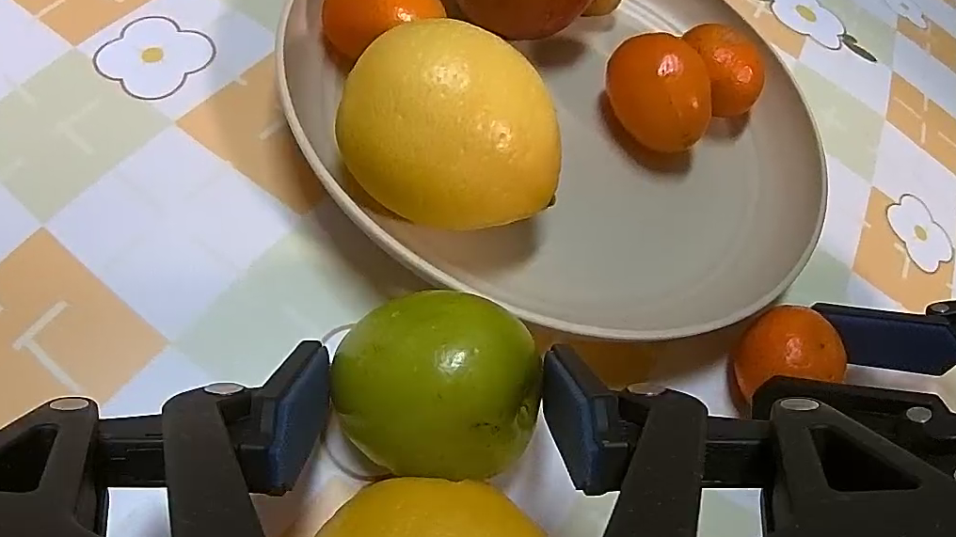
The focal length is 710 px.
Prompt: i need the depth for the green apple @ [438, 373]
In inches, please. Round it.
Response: 5 inches

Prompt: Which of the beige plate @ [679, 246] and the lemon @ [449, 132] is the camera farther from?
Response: the beige plate

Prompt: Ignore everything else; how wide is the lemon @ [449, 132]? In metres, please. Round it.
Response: 0.06 metres

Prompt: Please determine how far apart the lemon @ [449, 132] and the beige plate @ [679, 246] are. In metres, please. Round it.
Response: 0.10 metres

